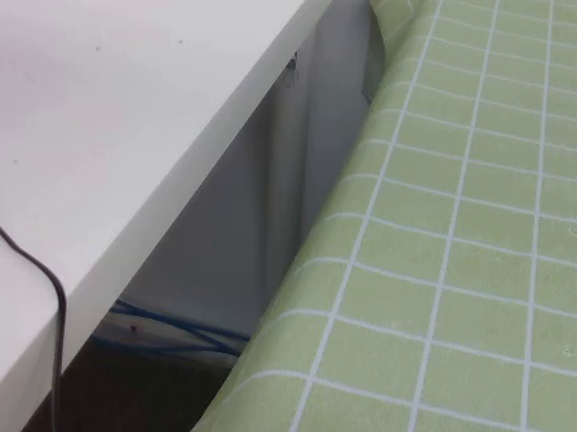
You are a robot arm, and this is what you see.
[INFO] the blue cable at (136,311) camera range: 45.5 inches.
